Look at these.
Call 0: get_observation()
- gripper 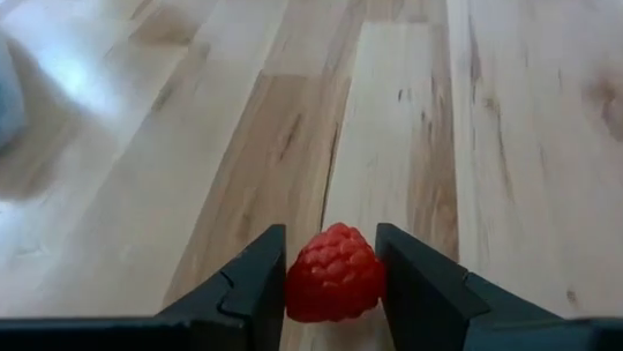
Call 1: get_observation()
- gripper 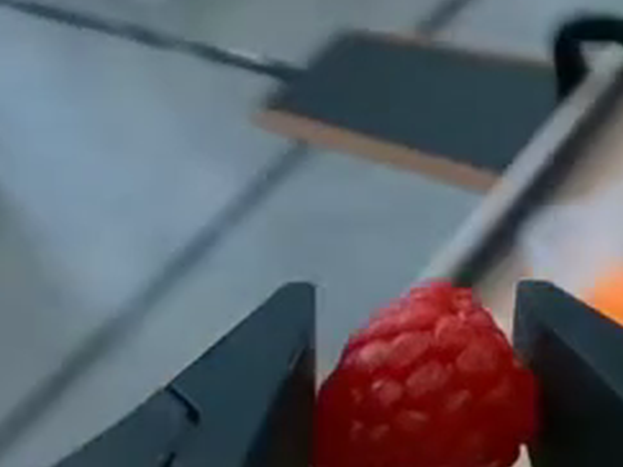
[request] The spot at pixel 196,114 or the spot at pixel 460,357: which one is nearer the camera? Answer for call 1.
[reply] The spot at pixel 460,357.
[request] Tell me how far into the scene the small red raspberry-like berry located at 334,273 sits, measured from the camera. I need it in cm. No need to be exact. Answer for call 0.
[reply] 9 centimeters.
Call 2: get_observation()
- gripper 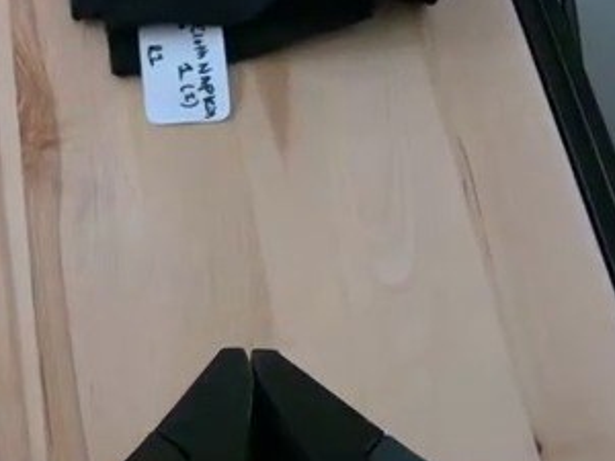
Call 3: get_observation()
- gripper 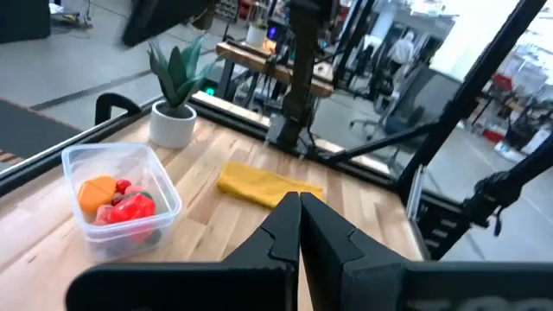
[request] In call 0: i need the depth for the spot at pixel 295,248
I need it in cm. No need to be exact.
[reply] 12 centimeters.
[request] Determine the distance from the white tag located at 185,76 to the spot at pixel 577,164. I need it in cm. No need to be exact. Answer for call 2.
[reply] 17 centimeters.
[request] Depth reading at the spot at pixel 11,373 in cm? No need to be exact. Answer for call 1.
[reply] 214 centimeters.
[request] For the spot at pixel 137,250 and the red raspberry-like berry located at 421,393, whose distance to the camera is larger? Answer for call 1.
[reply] The spot at pixel 137,250.
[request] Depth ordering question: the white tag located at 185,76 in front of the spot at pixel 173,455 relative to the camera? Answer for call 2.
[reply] No.
